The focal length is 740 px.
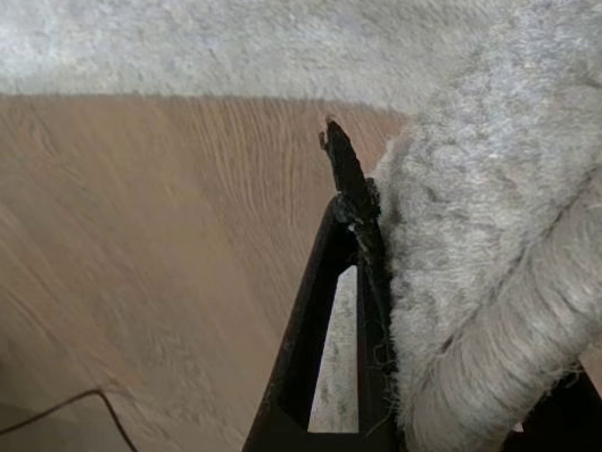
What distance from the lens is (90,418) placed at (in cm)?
118.8

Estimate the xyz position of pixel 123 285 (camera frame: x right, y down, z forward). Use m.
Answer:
(-0.191, 0.066, 0.818)

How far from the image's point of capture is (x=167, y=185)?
64.5 cm

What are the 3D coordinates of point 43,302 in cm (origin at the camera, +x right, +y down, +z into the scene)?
(-31.3, 9.5, 92.5)

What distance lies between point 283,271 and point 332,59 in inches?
10.37

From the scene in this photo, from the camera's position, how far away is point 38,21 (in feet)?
1.772

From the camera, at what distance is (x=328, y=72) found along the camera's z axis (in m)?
0.479

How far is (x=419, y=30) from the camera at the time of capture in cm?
43.1

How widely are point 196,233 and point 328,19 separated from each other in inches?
11.62

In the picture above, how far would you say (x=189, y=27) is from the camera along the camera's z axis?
19.38 inches

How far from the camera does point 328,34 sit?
45.6 centimetres

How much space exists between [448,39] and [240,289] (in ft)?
1.238

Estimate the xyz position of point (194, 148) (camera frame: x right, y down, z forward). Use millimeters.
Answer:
(-83, -60, 592)

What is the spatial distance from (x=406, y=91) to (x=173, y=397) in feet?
2.179

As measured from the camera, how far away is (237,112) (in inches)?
21.25

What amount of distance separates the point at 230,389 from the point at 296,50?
0.552 meters

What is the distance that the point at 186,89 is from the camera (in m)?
0.539

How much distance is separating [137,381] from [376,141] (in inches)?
24.62
